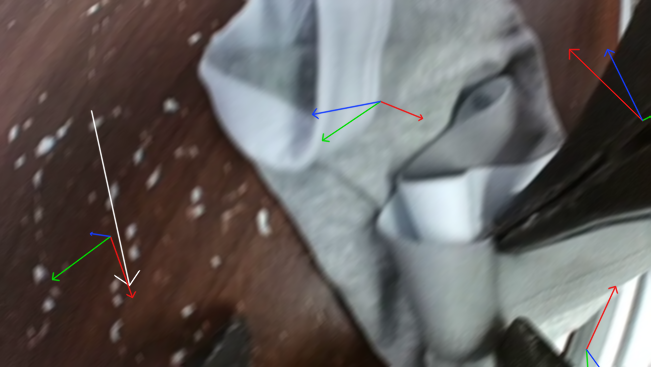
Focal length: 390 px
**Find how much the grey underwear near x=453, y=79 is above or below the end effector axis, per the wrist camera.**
up 5.6 centimetres

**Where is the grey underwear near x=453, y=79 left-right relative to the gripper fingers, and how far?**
right 2.2 centimetres

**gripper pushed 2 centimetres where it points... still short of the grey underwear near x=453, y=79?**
yes

